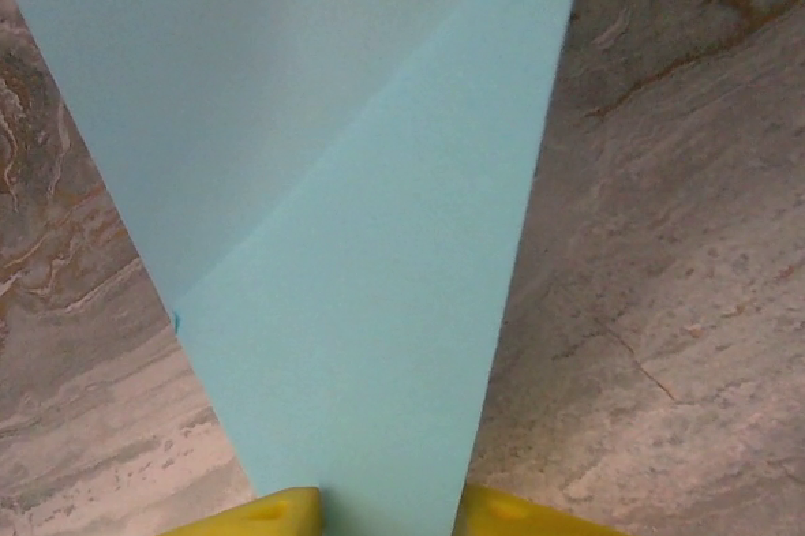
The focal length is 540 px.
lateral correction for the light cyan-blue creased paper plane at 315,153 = Left
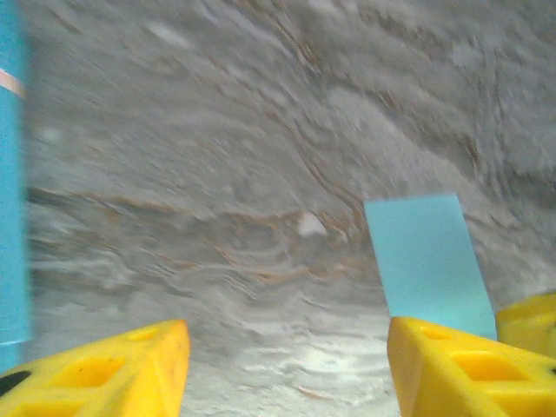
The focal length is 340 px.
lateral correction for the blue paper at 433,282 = Right
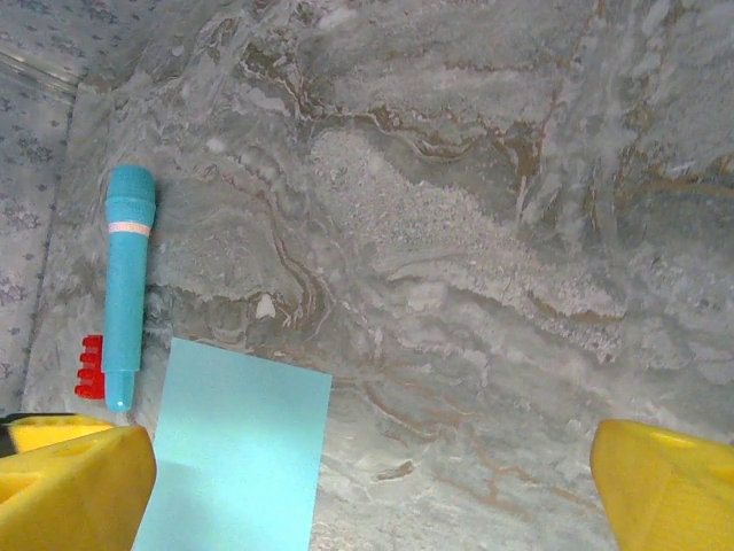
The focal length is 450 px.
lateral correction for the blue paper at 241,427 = Left
